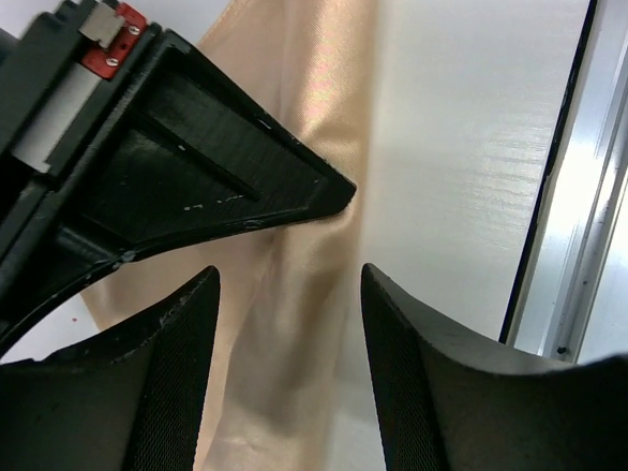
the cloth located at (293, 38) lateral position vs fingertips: Right: 0.003 m.
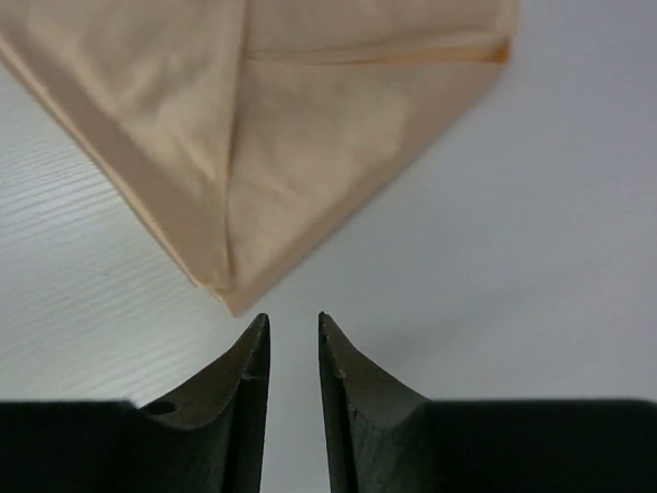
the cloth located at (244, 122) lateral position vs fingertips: Left: 0.027 m.
